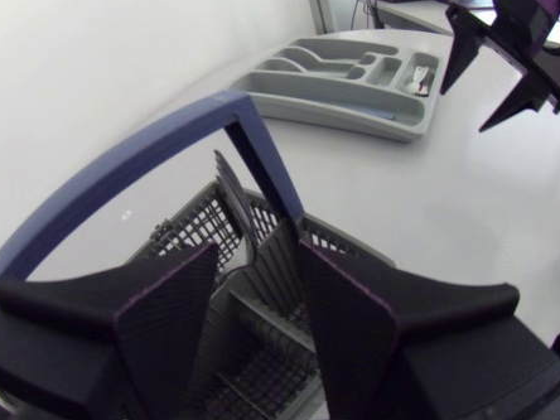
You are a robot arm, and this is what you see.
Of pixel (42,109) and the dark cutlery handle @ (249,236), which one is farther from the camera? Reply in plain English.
Pixel (42,109), I'd say.
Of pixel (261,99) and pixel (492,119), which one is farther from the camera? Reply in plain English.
Pixel (261,99), I'd say.
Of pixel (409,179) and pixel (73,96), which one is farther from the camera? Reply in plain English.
Pixel (73,96), I'd say.
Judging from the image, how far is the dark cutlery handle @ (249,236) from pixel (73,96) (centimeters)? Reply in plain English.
Roughly 60.9 cm.
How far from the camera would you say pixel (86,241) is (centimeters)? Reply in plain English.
Looks like 38.8 cm.
